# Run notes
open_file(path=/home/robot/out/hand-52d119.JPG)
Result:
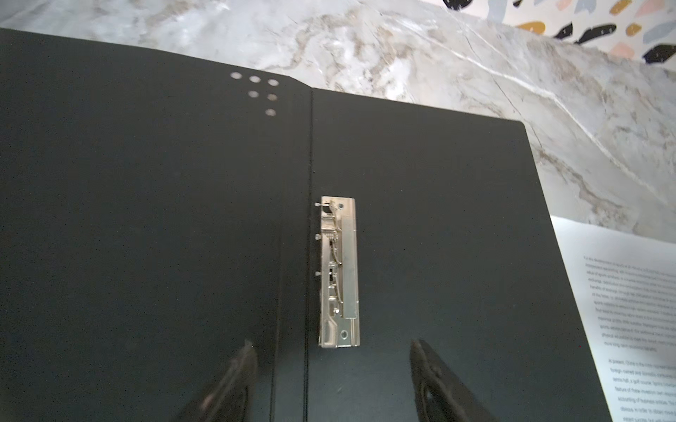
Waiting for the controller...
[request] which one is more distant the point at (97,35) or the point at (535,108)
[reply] the point at (535,108)
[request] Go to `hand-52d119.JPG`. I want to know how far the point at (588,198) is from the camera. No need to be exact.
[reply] 255 millimeters
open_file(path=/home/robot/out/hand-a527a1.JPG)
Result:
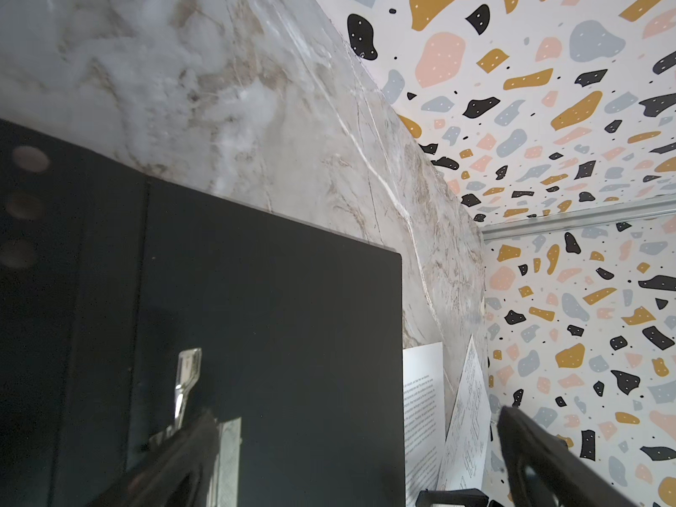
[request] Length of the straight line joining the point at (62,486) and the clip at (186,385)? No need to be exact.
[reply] 44 millimeters
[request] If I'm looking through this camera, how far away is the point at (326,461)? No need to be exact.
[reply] 192 millimeters
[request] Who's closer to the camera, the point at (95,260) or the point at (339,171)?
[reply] the point at (95,260)
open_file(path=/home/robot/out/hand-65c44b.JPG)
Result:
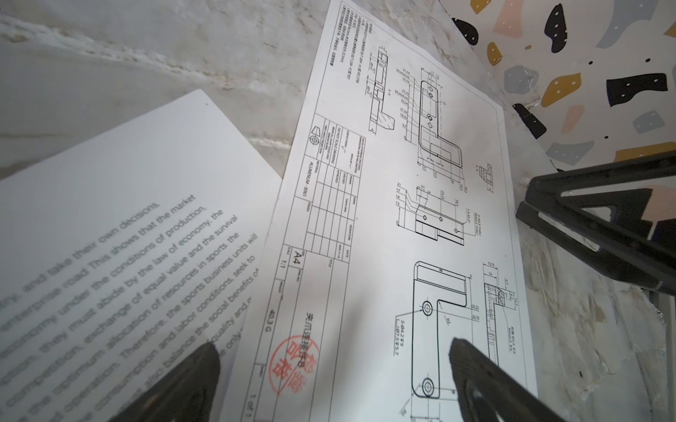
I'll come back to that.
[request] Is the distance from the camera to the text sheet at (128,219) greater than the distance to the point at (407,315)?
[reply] no
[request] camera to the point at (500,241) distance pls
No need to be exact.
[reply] 197 millimeters
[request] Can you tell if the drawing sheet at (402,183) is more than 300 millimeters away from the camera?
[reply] no
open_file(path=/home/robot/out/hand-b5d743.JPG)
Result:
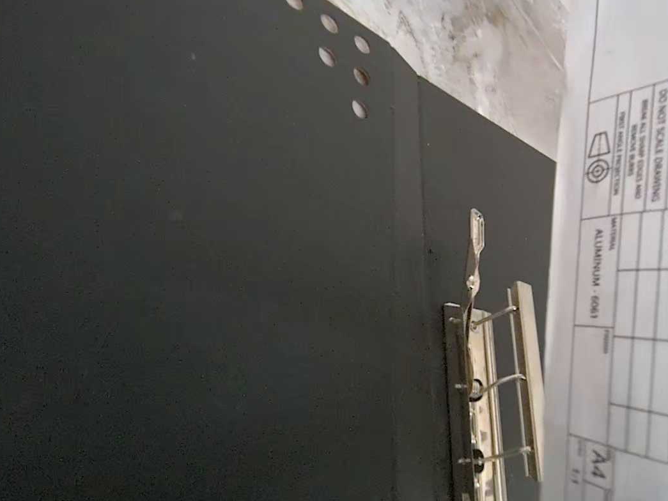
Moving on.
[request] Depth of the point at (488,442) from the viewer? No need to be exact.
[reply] 150 millimeters
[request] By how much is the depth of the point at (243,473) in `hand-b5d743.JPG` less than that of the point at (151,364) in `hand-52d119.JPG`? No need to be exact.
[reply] 23 millimeters
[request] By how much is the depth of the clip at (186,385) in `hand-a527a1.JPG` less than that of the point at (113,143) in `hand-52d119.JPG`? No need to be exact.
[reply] 31 millimeters
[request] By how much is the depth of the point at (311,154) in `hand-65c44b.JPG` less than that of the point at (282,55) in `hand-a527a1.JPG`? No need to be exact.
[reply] 64 millimeters
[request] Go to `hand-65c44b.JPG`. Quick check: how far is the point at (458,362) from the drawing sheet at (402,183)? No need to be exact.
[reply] 109 millimeters
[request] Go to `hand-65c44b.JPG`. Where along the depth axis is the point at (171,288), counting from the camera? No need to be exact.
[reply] 98 millimeters
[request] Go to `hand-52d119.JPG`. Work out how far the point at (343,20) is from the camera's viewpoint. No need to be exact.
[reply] 258 millimeters
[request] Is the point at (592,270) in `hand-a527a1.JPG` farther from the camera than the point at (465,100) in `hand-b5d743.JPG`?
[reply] yes
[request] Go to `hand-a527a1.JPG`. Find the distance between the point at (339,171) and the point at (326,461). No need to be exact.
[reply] 207 millimeters
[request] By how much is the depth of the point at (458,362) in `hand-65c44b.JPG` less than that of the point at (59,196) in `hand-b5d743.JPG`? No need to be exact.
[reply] 21 millimeters
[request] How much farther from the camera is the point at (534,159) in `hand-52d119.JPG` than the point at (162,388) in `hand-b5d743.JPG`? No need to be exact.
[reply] 151 millimeters
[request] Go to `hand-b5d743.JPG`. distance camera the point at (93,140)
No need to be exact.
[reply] 118 millimeters
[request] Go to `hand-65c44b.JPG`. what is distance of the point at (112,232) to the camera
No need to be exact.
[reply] 95 millimeters
